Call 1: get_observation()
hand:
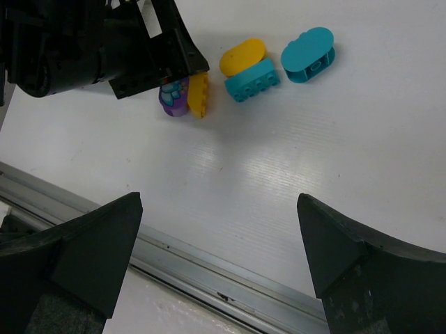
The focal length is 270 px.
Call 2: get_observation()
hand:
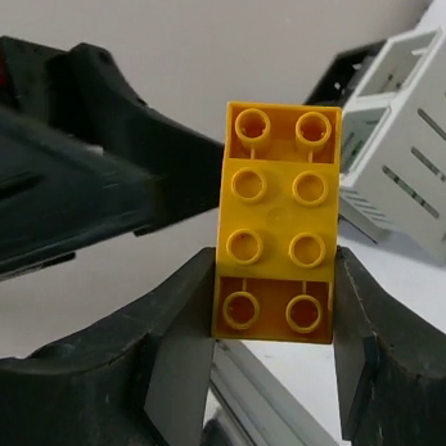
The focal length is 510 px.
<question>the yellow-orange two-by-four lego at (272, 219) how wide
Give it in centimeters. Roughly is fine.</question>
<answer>3 centimetres</answer>
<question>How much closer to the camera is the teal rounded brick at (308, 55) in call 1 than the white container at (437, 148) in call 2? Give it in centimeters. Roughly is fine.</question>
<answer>15 centimetres</answer>
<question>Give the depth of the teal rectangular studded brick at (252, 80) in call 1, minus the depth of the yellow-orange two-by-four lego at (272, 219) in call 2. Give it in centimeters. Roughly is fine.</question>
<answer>20 centimetres</answer>
